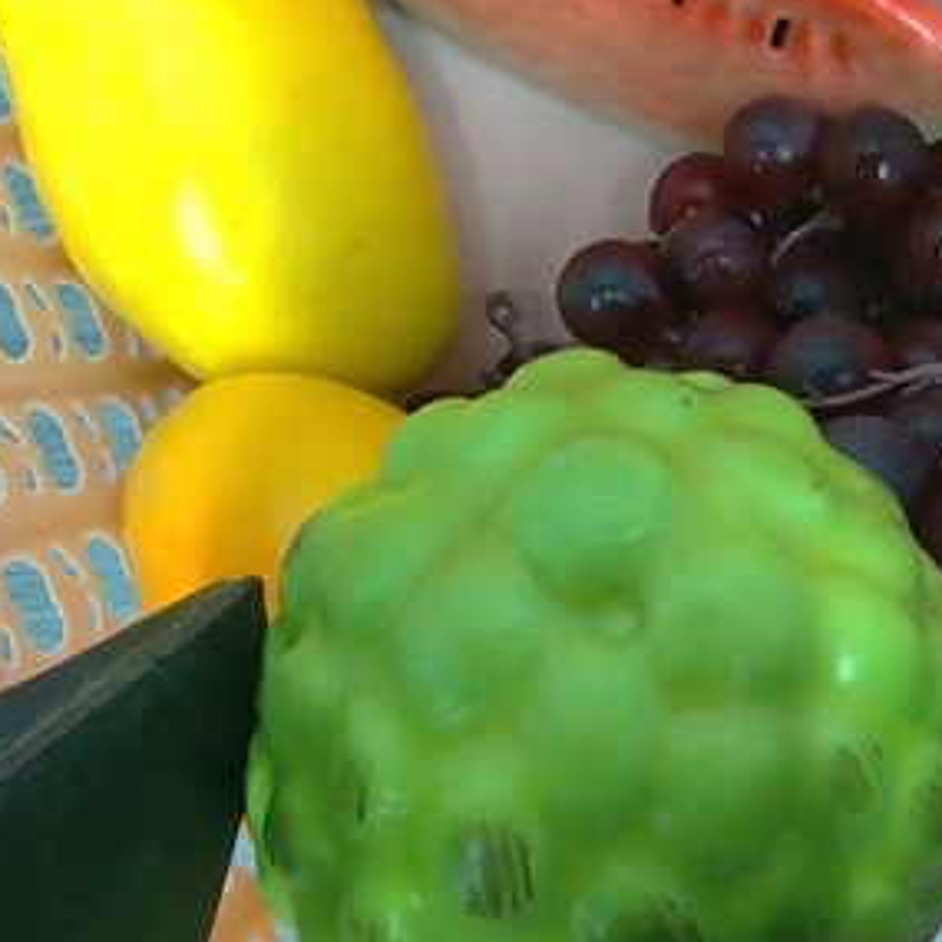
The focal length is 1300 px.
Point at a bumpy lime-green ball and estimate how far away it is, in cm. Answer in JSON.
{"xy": [623, 781], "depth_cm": 10.5}
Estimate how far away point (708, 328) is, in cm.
20.1
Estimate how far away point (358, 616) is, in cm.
11.7
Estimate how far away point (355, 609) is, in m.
0.117
